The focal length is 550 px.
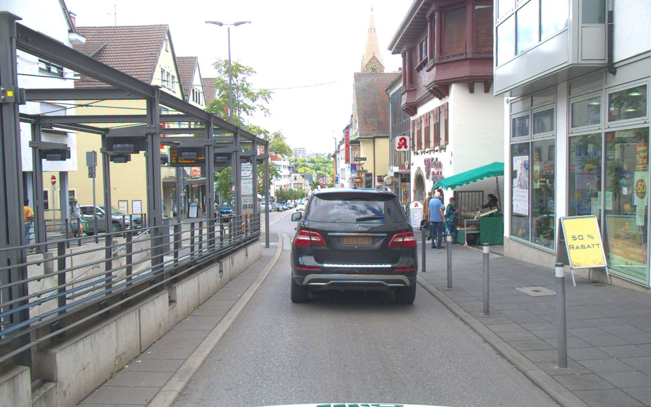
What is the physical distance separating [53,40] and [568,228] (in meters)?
8.44

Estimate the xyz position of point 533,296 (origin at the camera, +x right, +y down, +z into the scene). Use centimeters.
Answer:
(322, 137, 848)

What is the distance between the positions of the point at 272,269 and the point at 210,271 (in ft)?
13.3

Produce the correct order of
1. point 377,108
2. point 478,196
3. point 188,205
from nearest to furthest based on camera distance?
1. point 478,196
2. point 188,205
3. point 377,108

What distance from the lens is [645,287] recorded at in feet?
27.7

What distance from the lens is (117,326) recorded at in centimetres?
476

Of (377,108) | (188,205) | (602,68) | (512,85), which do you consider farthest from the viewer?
(377,108)

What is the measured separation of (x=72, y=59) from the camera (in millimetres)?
4294

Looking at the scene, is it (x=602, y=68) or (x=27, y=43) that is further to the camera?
(x=602, y=68)

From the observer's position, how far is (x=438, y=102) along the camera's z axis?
901 inches

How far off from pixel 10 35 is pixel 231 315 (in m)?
4.67

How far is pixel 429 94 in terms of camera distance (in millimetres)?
23823

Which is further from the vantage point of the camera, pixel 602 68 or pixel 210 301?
pixel 602 68

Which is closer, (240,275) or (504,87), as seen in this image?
(240,275)

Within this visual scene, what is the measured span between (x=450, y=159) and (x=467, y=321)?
1445 cm

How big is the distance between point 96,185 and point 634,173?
3495cm

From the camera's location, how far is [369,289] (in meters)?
7.96

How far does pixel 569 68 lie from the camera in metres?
9.43

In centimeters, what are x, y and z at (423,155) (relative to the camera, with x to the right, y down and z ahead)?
(468, -220, 2627)

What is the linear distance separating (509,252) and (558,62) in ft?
19.4

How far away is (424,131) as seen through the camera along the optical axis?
2651 centimetres

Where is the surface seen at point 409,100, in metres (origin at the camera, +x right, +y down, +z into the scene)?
(4.21, -4.89, 27.35)

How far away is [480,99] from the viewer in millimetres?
20236
